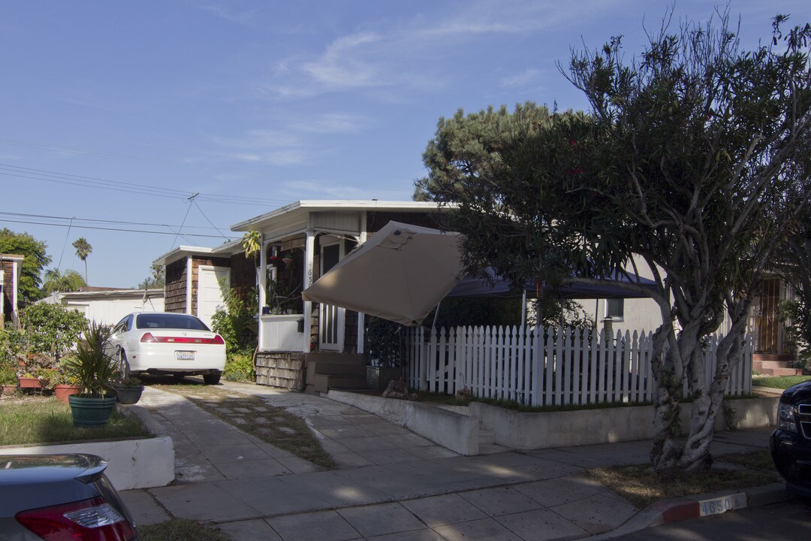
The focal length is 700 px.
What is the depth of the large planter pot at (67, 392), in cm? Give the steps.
Edges: (54, 392), (80, 392)
True size ~ 32.4 cm
Size in pixels = 80 - 54 = 26 px
Distance from the camera = focal length * true size / size in pixels = 700 * 32.4 / 26 = 872.3 cm
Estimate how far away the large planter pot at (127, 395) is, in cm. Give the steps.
Edges: (114, 389), (143, 389)
True size ~ 36.4 cm
Size in pixels = 143 - 114 = 29 px
Distance from the camera = focal length * true size / size in pixels = 700 * 36.4 / 29 = 878.6 cm
